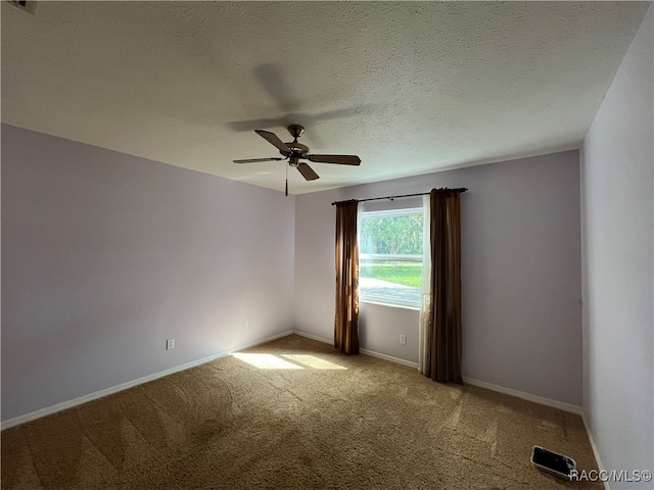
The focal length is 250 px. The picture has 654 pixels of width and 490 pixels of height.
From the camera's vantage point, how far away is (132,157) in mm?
2738

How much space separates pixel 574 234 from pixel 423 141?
167cm

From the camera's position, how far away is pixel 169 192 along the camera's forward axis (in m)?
3.02

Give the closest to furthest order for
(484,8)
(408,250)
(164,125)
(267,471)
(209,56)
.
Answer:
(484,8), (209,56), (267,471), (164,125), (408,250)

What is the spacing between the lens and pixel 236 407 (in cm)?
238

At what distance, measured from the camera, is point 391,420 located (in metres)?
2.23

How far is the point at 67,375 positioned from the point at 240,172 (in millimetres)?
2660

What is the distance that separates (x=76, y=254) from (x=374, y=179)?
3.39 meters

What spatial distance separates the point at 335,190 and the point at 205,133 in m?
2.22

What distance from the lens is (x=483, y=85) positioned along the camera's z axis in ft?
4.93

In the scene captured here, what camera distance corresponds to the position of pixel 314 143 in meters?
2.38

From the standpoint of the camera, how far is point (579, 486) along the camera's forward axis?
5.34 feet

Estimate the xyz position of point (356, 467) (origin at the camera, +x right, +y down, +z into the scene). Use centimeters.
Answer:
(20, 153, 175)

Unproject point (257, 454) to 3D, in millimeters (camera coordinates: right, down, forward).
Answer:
(-506, 1519, 1840)

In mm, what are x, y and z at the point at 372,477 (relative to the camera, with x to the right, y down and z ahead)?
(299, 1529, 1673)

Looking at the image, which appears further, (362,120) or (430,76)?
(362,120)

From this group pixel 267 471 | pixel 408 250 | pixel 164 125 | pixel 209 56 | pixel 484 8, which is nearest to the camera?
pixel 484 8

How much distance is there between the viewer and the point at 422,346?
121 inches

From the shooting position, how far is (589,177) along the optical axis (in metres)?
2.04

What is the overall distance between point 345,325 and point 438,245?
1711mm

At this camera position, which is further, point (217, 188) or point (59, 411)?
point (217, 188)

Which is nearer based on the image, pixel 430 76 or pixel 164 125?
pixel 430 76

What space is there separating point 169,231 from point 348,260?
7.64 ft
